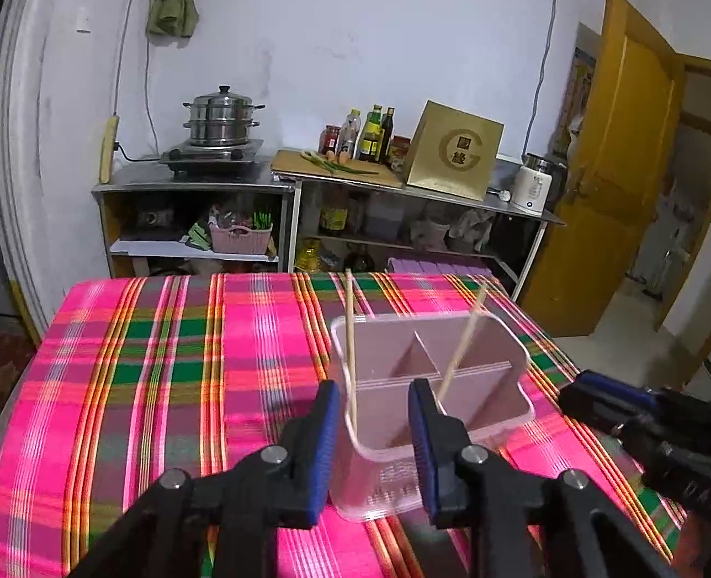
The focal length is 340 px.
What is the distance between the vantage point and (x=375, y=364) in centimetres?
26.7

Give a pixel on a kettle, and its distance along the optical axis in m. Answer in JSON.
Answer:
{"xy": [534, 183], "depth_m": 1.160}

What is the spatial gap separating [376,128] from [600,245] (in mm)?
1312

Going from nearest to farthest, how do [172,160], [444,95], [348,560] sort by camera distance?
[348,560] → [172,160] → [444,95]

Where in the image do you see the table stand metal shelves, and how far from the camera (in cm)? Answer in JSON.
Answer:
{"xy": [200, 188], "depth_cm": 97.7}

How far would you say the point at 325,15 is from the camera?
1.099m

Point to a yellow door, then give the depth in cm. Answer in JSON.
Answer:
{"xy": [614, 171], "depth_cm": 123.6}

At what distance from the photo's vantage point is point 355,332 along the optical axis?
9.65 inches

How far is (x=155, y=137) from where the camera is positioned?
125.4cm

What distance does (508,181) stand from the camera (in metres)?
1.363

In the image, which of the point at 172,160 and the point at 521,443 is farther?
the point at 172,160

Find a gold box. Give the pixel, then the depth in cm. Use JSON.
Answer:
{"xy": [454, 152], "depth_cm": 107.3}

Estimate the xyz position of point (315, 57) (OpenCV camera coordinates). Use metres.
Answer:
(-0.183, -0.994, 1.207)

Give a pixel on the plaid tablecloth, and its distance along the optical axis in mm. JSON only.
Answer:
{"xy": [156, 365], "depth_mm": 337}

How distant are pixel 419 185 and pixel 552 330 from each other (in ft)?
4.072

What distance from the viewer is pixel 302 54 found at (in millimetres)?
1190

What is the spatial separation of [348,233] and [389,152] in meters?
0.414

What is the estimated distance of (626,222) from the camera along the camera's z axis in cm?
142.9

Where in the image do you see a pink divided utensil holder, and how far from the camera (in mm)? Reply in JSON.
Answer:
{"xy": [493, 359], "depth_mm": 274}

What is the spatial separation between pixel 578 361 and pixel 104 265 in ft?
7.843

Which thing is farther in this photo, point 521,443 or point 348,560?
point 521,443

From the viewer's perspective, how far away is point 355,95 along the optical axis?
1323 millimetres

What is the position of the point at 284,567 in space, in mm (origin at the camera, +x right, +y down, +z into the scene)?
(-58, 209, 189)
